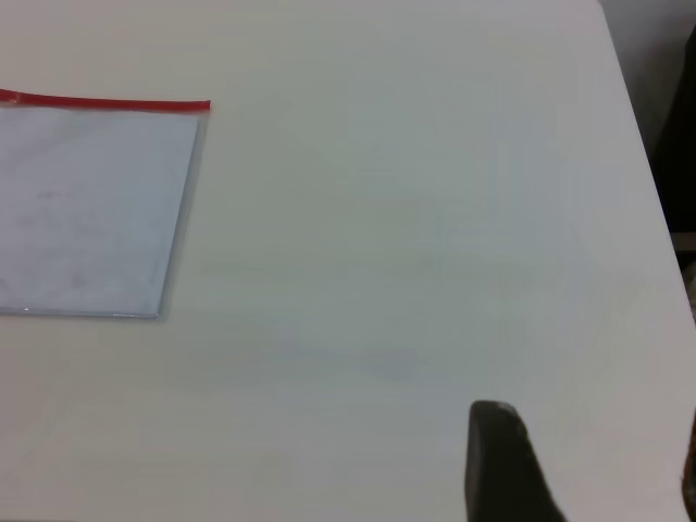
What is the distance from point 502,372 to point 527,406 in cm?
3.0

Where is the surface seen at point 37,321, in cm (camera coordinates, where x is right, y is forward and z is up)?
(-23.6, 51.7, -4.2)

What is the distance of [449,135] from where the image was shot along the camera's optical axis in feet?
2.031

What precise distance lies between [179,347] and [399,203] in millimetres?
221

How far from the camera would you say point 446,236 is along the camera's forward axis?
0.561 m

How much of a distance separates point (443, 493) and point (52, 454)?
10.69 inches

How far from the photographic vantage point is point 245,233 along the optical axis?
56.0 cm

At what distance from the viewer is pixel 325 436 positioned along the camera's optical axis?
1.549 ft

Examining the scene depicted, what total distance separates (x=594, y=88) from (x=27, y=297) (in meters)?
0.548

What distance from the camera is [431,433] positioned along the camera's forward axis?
0.473 metres

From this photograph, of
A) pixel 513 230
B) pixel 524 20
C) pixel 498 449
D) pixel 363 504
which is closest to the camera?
pixel 498 449

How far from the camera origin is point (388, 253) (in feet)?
1.809

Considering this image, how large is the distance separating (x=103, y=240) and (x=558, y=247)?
1.242ft

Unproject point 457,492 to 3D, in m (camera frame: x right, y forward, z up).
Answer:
(0.078, 0.453, -0.154)

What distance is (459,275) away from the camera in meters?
0.540

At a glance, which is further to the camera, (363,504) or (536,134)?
(536,134)

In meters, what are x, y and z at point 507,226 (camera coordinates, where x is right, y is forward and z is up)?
(0.141, 0.565, 0.034)

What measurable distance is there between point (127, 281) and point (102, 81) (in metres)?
0.235

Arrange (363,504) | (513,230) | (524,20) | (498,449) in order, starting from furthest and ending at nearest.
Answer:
1. (524,20)
2. (513,230)
3. (363,504)
4. (498,449)

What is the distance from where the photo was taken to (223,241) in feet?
1.822

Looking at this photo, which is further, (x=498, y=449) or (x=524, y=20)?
(x=524, y=20)

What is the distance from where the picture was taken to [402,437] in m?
0.472

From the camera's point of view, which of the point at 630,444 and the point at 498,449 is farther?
the point at 630,444
